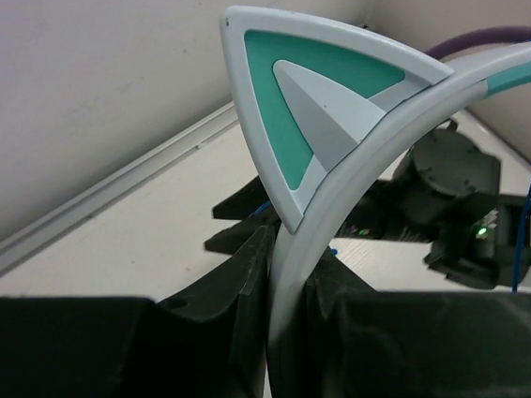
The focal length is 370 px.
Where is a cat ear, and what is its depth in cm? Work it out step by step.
Position in the image: (300, 105)
Endpoints: (228, 9), (361, 141)
Apparent size = √((361 - 228)² + (141 - 9)²) = 187 px
Physical size ≈ 4.7 cm
Distance = focal length · physical size / apparent size = 370 · 4.7 / 187 = 9.3 cm
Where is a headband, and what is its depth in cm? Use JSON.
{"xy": [310, 208], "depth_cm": 9.6}
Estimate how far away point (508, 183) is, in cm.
73.5
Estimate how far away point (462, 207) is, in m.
0.27
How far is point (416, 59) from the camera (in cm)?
9.1
